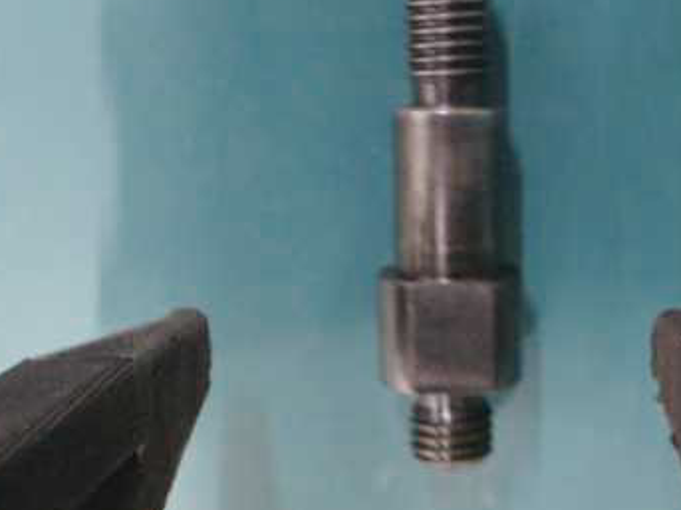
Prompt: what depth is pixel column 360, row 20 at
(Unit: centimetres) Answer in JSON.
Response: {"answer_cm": 15.0}

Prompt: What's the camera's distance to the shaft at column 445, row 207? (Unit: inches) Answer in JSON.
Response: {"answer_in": 5.7}

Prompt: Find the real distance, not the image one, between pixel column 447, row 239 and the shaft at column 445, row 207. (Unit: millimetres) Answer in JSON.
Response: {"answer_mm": 4}

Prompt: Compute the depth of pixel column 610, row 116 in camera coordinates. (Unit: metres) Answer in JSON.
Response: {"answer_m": 0.151}

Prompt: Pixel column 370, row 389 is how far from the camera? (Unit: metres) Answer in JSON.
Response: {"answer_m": 0.161}

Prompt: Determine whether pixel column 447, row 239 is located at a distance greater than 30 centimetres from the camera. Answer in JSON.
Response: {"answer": false}

